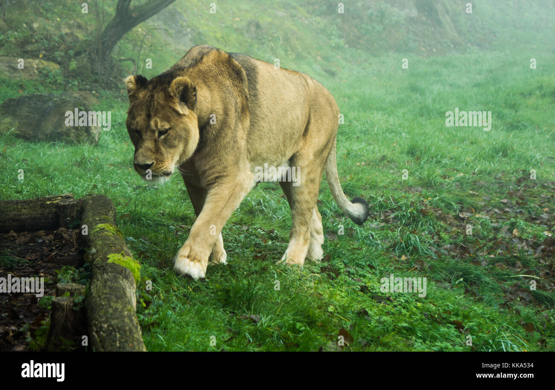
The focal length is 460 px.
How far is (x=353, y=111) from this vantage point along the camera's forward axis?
45.5ft

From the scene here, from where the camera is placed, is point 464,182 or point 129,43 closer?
point 464,182

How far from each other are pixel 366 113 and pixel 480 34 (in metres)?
19.0

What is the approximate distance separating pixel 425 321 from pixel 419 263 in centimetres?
198

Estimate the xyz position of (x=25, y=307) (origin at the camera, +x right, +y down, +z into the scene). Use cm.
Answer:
(-206, 92, 379)

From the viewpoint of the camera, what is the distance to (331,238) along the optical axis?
721 centimetres

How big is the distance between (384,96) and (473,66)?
769 cm

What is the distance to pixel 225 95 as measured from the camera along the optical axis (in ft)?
15.6

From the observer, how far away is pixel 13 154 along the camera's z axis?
8.12 metres

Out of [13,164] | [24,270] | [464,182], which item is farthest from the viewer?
[464,182]

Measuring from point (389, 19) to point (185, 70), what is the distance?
23.3 metres

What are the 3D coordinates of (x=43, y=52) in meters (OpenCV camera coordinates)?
(-6.29, -3.85, 12.45)

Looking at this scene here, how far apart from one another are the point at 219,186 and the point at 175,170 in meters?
0.51

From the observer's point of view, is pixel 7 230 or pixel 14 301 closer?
pixel 14 301

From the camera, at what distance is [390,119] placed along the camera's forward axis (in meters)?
13.0

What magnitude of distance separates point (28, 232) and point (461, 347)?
4766 millimetres

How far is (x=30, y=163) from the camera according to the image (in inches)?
305

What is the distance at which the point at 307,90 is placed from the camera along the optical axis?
5984mm

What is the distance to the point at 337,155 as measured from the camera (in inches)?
406

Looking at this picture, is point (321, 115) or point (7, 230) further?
point (321, 115)

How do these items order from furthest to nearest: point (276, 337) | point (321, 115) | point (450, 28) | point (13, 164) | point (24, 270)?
point (450, 28) → point (13, 164) → point (321, 115) → point (24, 270) → point (276, 337)

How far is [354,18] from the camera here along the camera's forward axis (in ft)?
81.3

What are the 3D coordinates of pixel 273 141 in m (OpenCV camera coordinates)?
(-0.04, -0.62, 5.41)
